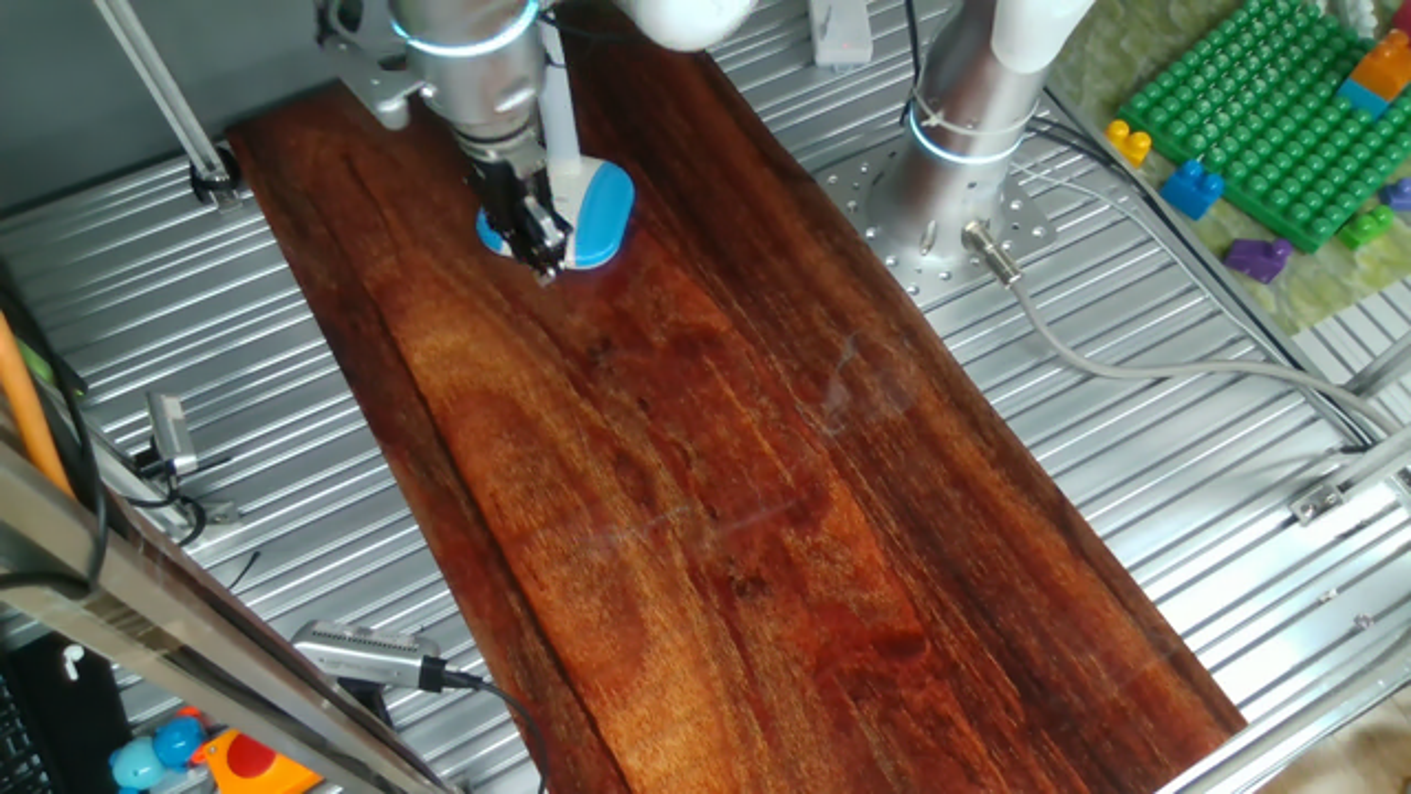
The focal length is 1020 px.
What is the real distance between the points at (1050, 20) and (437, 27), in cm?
54.8
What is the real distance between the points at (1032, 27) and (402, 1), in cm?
55.2
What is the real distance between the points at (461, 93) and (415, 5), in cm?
7.9
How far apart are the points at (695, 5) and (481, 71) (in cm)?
17.2
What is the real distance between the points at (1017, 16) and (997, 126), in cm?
15.5
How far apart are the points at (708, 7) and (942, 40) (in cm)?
44.6
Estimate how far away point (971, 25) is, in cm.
94.9
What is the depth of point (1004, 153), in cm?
107.6
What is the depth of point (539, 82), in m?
0.761
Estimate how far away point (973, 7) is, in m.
0.931
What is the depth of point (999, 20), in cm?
90.6
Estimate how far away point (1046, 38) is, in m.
0.932
